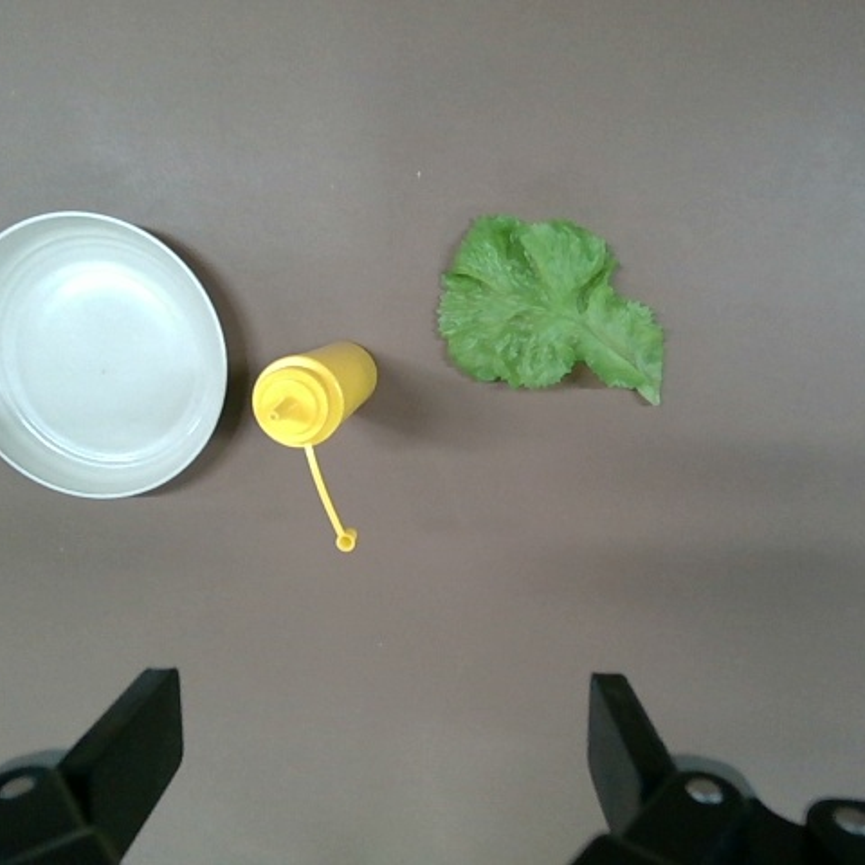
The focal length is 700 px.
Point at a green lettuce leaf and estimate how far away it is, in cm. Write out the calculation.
Location: (530, 305)
Endpoints: (444, 291), (653, 318)
Span in pixels = sqrt((653 - 444)**2 + (318 - 291)**2) = 211 px
Actual span ~ 14.1 cm
Depth = focal length * actual span / span in pixels = 700 * 14.1 / 211 = 46.8 cm
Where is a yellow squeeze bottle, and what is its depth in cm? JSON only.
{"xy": [307, 395], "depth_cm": 34.6}
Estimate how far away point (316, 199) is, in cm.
47.1
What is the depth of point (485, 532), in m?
0.512
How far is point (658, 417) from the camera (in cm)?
48.7
